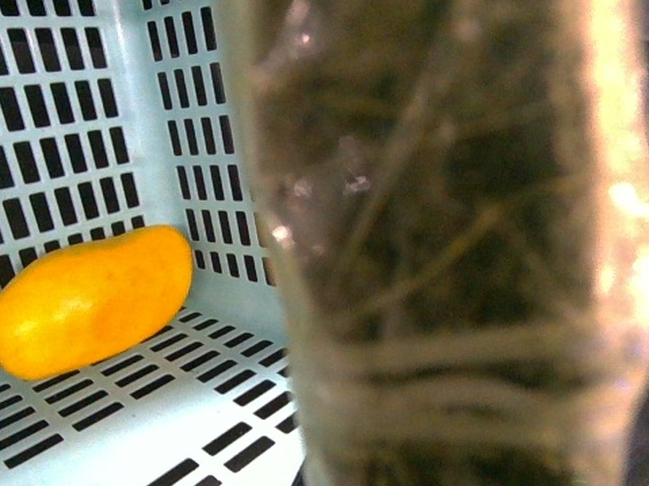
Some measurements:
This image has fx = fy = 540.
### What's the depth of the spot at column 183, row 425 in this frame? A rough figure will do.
Looks like 24 cm.

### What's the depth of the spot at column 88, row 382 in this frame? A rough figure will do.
Looks like 27 cm.

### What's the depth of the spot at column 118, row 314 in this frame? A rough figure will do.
Looks like 28 cm.

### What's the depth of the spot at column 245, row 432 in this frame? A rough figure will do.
Looks like 24 cm.

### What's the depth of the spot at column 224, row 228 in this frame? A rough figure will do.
Looks like 31 cm.

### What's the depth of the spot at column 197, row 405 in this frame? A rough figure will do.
Looks like 25 cm.

